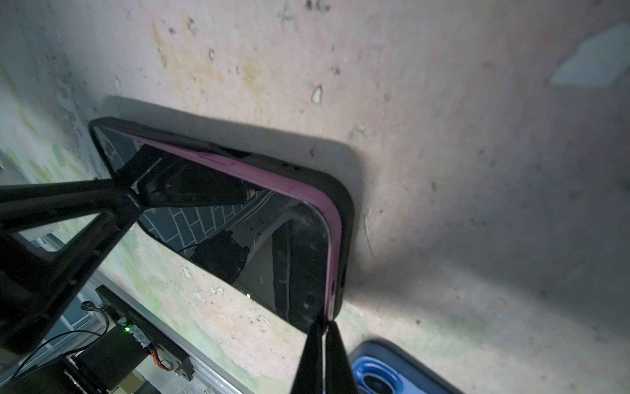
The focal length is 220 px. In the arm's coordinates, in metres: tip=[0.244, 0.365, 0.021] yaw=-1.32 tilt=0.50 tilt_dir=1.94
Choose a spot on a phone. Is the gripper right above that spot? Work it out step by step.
Phone: pixel (273, 245)
Going straight down, the gripper lands at: (332, 305)
Error right in the picture ≈ -0.022 m
Error up in the picture ≈ 0.034 m
Picture right, in the arm's axes = (cos(yaw), sin(yaw)) = (cos(-1.32), sin(-1.32)) = (0.248, -0.969)
Picture up, in the arm's axes = (-sin(yaw), cos(yaw)) = (0.969, 0.248)
Move = error right · picture right + error up · picture up = -0.022 · (0.248, -0.969) + 0.034 · (0.969, 0.248) = (0.027, 0.030) m
Goal = tip + move = (0.244, 0.365) + (0.027, 0.030) = (0.271, 0.395) m
Distance to move = √(0.027² + 0.030²) = 0.040 m
Lined up (within 0.02 m)? 0.040 ≥ 0.02, so no
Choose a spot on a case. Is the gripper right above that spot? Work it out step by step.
Case: pixel (346, 219)
Going straight down, the gripper lands at: (332, 305)
Error right in the picture ≈ 0.005 m
Error up in the picture ≈ 0.049 m
Picture right, in the arm's axes = (cos(yaw), sin(yaw)) = (cos(-1.32), sin(-1.32)) = (0.248, -0.969)
Picture up, in the arm's axes = (-sin(yaw), cos(yaw)) = (0.969, 0.248)
Move = error right · picture right + error up · picture up = 0.005 · (0.248, -0.969) + 0.049 · (0.969, 0.248) = (0.049, 0.007) m
Goal = tip + move = (0.244, 0.365) + (0.049, 0.007) = (0.293, 0.372) m
Distance to move = √(0.049² + 0.007²) = 0.049 m
Lined up (within 0.02 m)? 0.049 ≥ 0.02, so no
